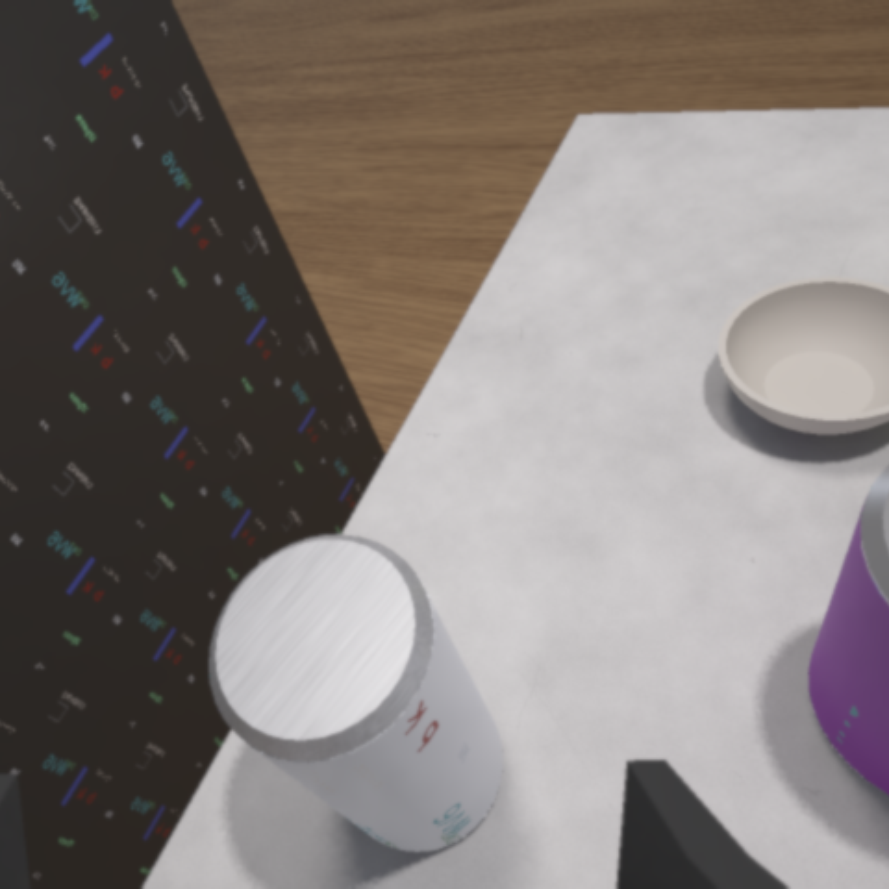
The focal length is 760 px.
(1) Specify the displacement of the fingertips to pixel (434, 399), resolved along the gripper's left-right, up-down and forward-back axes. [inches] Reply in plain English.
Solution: 2.4 inches right, 0.8 inches up and 11.9 inches forward in the hand's frame.
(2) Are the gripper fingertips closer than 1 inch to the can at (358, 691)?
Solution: no
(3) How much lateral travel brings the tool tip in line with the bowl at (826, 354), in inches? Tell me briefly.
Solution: Approximately 9.0 inches right.
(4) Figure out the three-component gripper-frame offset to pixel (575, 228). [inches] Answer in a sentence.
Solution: Move 6.0 inches right, 4.4 inches up and 14.4 inches forward.
